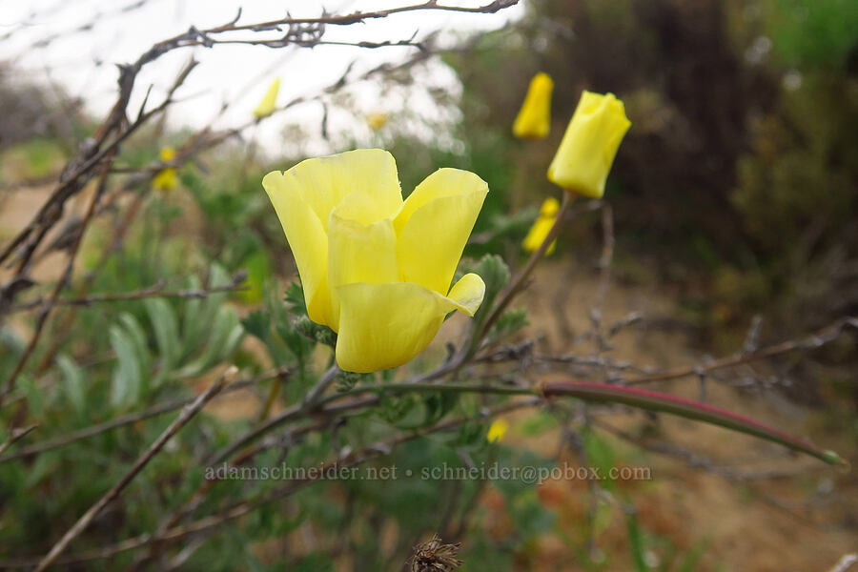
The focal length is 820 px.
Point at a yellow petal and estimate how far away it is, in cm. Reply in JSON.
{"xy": [302, 243], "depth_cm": 12.4}
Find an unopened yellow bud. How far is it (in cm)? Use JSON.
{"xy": [589, 145], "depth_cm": 17.8}
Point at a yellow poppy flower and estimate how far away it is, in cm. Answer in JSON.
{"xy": [378, 252], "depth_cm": 12.0}
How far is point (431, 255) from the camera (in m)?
0.124
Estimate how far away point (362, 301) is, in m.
0.119
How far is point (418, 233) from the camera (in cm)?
12.2
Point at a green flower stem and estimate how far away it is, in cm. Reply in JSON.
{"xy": [617, 397], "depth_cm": 14.2}
